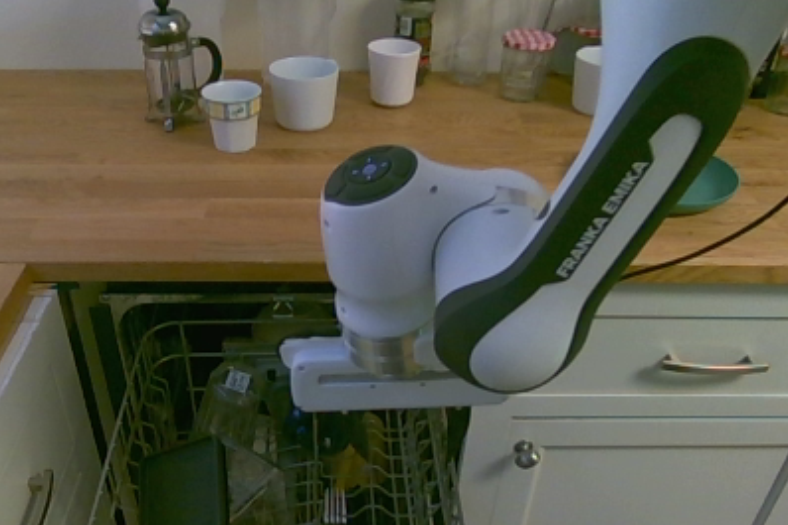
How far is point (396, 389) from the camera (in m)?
0.700
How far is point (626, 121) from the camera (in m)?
0.439
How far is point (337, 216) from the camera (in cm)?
55.4
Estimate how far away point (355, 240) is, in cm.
55.5
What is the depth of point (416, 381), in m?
0.691
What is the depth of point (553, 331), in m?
0.501
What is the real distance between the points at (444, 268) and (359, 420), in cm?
23.5
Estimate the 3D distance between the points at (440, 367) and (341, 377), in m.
0.093
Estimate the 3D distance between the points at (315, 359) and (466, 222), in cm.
19.5
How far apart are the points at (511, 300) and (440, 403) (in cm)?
22.8
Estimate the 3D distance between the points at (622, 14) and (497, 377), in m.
0.231
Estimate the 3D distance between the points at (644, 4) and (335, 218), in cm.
22.9
